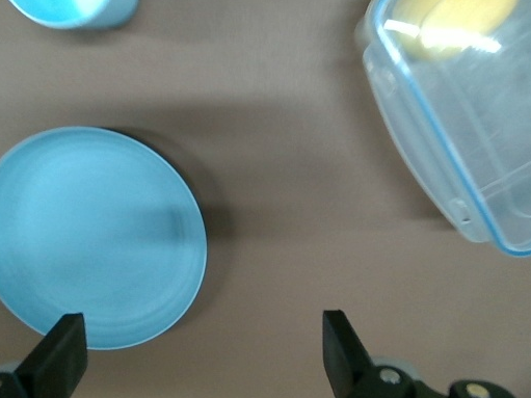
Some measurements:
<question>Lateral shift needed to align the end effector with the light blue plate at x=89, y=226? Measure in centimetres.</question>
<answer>11.3 to the left</answer>
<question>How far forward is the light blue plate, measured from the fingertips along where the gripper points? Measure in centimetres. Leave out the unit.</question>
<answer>19.3</answer>
